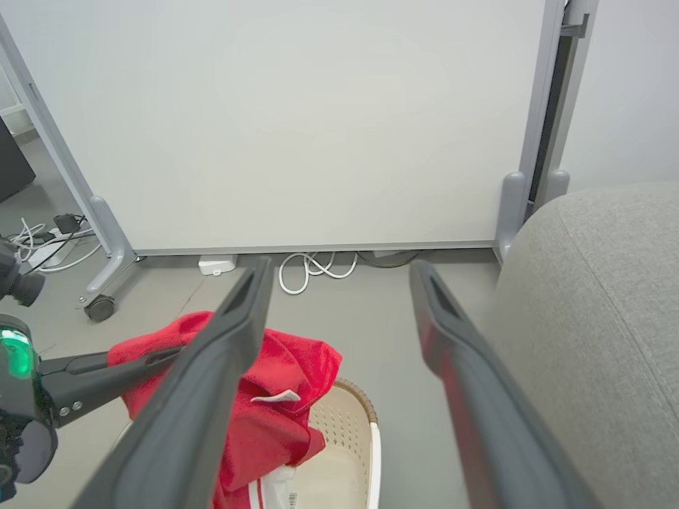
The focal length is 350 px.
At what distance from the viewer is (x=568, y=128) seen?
0.594 m

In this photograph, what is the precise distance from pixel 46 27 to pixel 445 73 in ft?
2.373

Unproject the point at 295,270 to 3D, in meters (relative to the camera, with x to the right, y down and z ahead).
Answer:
(-0.113, 0.040, 0.879)

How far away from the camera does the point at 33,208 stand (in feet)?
4.911

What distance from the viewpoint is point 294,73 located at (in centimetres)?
60.2

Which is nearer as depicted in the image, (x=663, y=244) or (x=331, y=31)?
(x=663, y=244)

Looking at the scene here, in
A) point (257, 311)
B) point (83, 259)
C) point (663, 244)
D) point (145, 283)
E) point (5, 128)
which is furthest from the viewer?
point (5, 128)

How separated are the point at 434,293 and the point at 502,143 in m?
0.640

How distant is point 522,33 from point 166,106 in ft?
2.106

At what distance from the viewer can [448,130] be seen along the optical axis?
24.62 inches

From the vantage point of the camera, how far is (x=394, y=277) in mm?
814

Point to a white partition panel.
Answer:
[283,120]

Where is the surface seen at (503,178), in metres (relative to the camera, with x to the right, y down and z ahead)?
(0.320, -0.149, 0.667)

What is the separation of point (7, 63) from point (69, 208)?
94.1cm

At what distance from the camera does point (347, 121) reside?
25.18 inches

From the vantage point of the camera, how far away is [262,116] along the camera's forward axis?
654mm

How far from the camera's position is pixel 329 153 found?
682mm

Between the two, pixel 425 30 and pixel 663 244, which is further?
pixel 425 30
